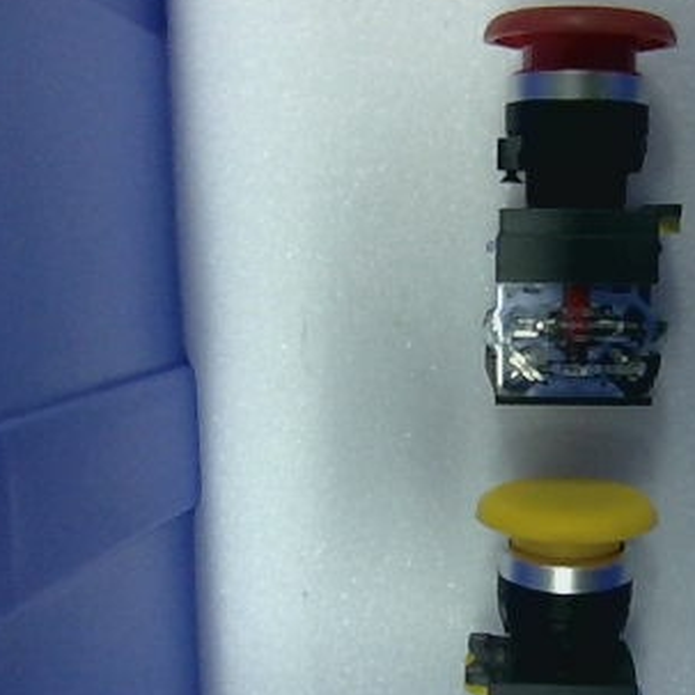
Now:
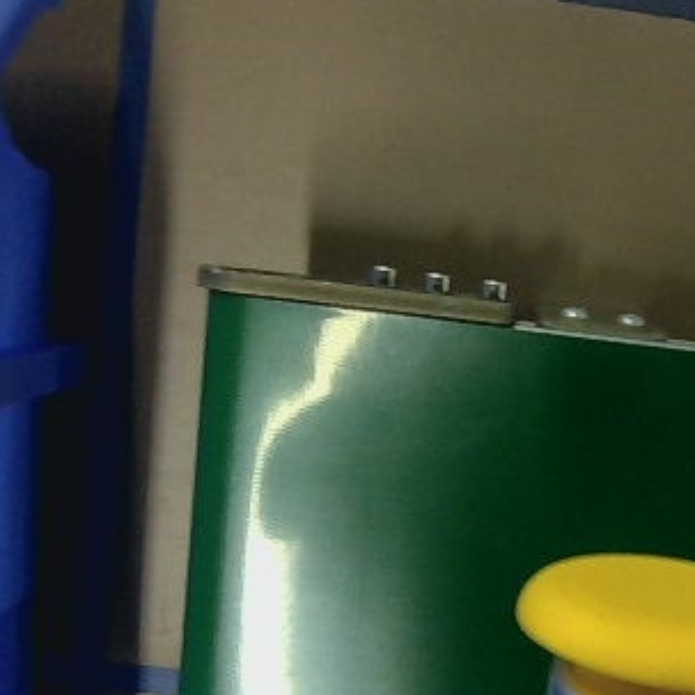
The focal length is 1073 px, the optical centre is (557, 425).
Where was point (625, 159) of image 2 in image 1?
out of view
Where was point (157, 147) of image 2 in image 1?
out of view
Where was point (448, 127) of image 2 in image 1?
out of view
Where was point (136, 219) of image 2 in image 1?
out of view
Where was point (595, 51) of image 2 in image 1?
out of view
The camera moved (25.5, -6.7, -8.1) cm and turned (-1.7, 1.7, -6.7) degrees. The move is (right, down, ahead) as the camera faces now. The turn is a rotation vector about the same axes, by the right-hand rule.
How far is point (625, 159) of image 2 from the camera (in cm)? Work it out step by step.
In image 1: out of view, so can't triangulate
Estimated depth: about 33.8 cm
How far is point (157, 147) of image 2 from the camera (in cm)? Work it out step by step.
In image 1: out of view, so can't triangulate
Estimated depth: about 33.8 cm
